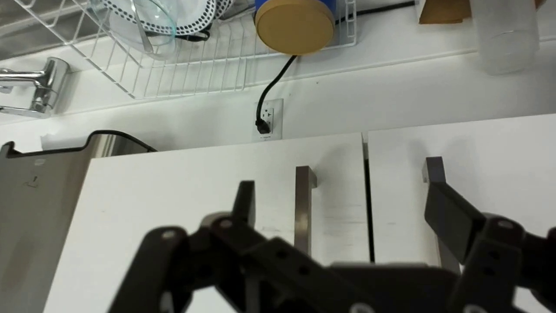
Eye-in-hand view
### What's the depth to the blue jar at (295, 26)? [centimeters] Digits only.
60.6

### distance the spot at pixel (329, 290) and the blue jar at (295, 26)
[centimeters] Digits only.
60.1

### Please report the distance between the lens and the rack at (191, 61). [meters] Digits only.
0.872

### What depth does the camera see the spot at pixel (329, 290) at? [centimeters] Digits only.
7.5

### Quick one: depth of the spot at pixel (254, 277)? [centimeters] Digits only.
9.4

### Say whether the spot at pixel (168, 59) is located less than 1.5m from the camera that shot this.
yes

